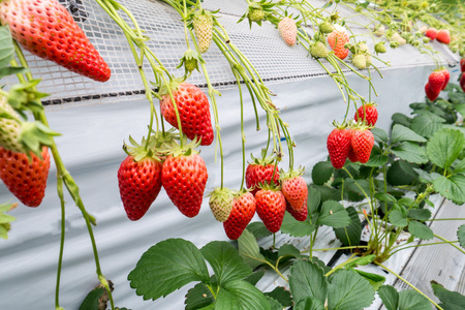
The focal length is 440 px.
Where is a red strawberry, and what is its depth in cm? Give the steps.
Pixel: (185, 181)
Edges: (182, 154), (189, 216)
Size in the image = √((189 − 182)² + (216 − 154)²) = 62 px
Real size ≈ 4.0 cm
Distance from the camera = focal length × real size / size in the image = 440 × 4.0 / 62 = 28.4 cm
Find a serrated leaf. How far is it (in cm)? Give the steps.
Pixel: (167, 269)
Edges: (130, 283), (202, 255)
Size in the image = √((202 − 130)² + (283 − 255)²) = 77 px
Real size ≈ 6.3 cm
Distance from the camera = focal length × real size / size in the image = 440 × 6.3 / 77 = 36.0 cm
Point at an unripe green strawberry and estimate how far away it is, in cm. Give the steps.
Pixel: (204, 29)
Edges: (202, 9), (205, 52)
Size in the image = √((205 − 202)² + (52 − 9)²) = 43 px
Real size ≈ 3.2 cm
Distance from the camera = focal length × real size / size in the image = 440 × 3.2 / 43 = 32.7 cm
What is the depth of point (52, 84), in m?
0.309
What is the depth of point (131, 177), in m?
0.278
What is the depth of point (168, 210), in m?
0.451
